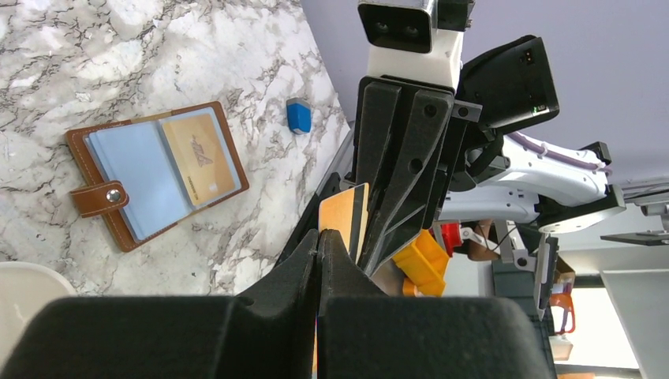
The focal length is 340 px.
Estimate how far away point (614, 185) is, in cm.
43.5
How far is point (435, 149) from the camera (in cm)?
21.1
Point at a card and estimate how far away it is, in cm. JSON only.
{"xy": [207, 173], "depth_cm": 35.8}
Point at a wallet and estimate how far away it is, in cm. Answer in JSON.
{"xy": [158, 163], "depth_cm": 31.4}
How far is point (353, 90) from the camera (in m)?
0.76
